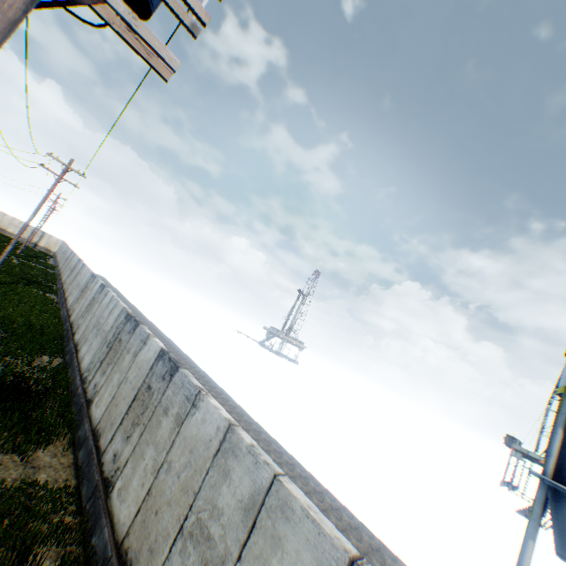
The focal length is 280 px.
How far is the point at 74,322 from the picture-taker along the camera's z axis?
15797mm

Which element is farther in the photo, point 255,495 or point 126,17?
point 255,495

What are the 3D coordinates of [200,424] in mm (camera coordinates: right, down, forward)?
(-1471, 2525, 5035)

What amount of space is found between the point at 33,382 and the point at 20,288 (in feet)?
48.2

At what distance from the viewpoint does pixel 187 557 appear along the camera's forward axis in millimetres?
3945

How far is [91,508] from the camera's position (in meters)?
6.03

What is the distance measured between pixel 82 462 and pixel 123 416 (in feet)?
5.75

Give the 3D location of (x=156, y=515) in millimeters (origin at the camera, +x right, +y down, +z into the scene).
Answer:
(-2101, 3871, 4719)

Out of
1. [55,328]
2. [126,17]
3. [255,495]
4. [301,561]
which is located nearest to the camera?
[126,17]

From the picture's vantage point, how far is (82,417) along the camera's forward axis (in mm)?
8641

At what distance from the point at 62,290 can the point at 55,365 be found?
15.9m

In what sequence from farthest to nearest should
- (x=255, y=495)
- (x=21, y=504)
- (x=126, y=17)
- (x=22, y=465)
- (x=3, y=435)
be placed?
(x=3, y=435)
(x=22, y=465)
(x=21, y=504)
(x=255, y=495)
(x=126, y=17)

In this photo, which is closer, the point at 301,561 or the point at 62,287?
the point at 301,561

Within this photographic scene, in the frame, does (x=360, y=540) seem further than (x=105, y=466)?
Yes

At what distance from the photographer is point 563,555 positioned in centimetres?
1306

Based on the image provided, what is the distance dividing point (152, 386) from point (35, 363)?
8.89m

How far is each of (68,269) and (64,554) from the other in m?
31.3

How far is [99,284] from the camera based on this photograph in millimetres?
16094

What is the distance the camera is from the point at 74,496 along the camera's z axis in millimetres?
6613

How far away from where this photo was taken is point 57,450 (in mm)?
7758

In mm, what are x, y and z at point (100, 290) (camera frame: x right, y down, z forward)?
(-9821, 404, 15219)

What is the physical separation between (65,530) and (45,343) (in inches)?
422

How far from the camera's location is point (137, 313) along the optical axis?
38.3 m
